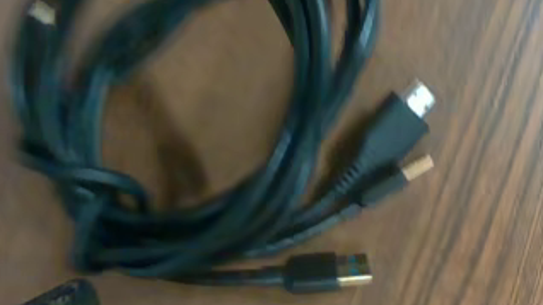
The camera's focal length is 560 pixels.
> Give me the depth of the spot at x=75, y=270. Answer in a sentence.
From where the picture was taken, the spot at x=75, y=270 is about 25.7 cm away.
> Estimate the camera's range to the spot at x=484, y=24. Answer in a sentence.
The spot at x=484, y=24 is at a depth of 22.8 cm.
> Check whether the distance from the camera to the spot at x=400, y=149 is below 50 cm. (Y/N)
Y
> how far away is the spot at x=330, y=297 from the camera in this shot
Answer in a sentence.
The camera depth at the spot at x=330, y=297 is 23.0 cm.
> Can you tell if the spot at x=518, y=106 is more than 9.3 cm away from the camera? (Y/N)
Y
> what is distance of the spot at x=400, y=166 to the camera
Answer in a sentence.
The camera sees the spot at x=400, y=166 at a depth of 22.8 cm.
> Find the distance between the spot at x=482, y=86 and the camera. Answer in a sentence.
Looking through the camera, the spot at x=482, y=86 is about 22.5 cm away.
> Give me the direct distance from the spot at x=518, y=106 to the spot at x=75, y=270. Answer in a sentence.
Taking depth into account, the spot at x=518, y=106 and the spot at x=75, y=270 are 20.0 cm apart.
